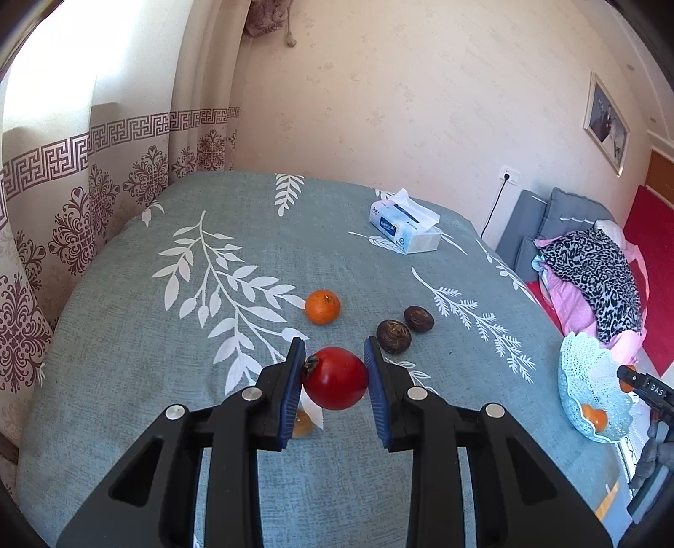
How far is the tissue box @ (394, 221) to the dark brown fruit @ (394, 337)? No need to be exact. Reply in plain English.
Roughly 26 cm.

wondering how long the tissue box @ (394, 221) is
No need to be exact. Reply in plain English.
15 cm, roughly.

